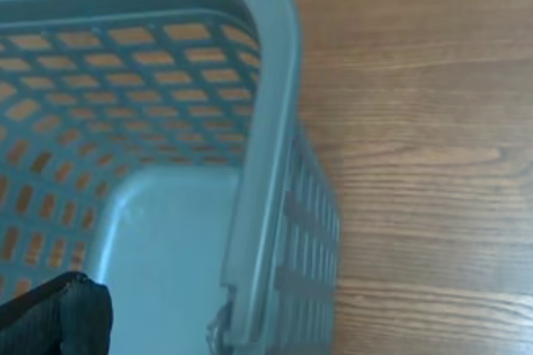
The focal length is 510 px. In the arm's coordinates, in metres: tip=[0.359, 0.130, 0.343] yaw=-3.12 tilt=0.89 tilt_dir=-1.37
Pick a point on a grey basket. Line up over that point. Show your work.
Grey basket: pixel (71, 138)
Spot straight below the gripper: (437, 340)
Gap right in the picture ≈ -0.283 m
Gap up in the picture ≈ 0.150 m
Picture right, in the arm's axes = (cos(yaw), sin(yaw)) = (cos(-3.12), sin(-3.12)) = (-1.000, -0.022)
Picture up, in the arm's axes = (-sin(yaw), cos(yaw)) = (0.022, -1.000)
Move = gap right × picture right + gap up × picture up = -0.283 × (-1.000, -0.022) + 0.150 × (0.022, -1.000) = (0.286, -0.144) m
Target = tip + move = (0.359, 0.130) + (0.286, -0.144) = (0.645, -0.014) m
Length of the move = √(0.286² + (-0.144)²) = 0.320 m
Lined up before the move (within 0.02 m)? 0.320 ≥ 0.02, so no
